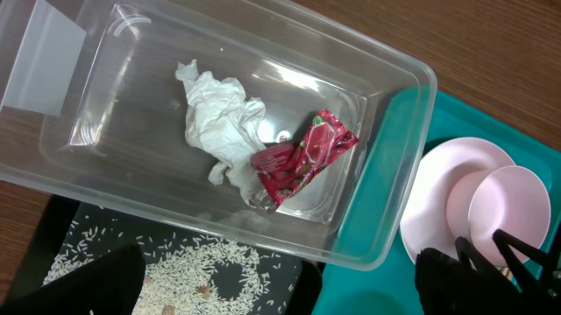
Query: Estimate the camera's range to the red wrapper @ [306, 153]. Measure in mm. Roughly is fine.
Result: Close to 297 millimetres.
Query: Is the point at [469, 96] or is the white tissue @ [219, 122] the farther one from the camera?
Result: The point at [469, 96] sits farther back.
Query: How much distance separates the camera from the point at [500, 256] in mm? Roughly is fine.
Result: 345 millimetres or so.
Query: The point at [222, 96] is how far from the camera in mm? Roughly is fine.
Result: The camera is 269 millimetres from the point at [222, 96].
